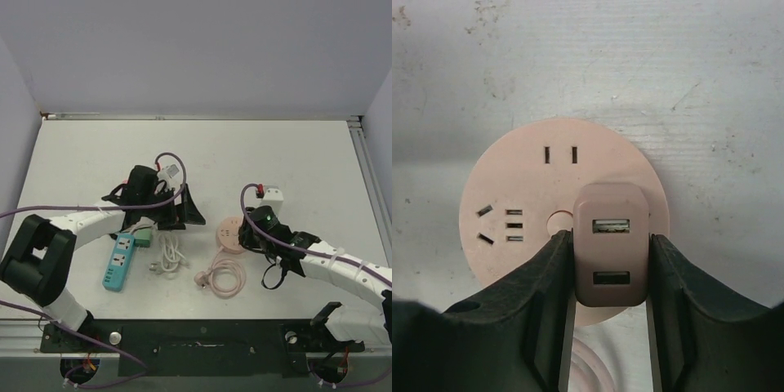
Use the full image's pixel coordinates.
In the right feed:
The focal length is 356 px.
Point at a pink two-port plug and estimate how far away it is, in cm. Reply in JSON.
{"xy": [611, 208], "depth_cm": 12.8}
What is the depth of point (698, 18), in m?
0.20
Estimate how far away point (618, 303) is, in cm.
13.3
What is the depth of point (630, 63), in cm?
21.1
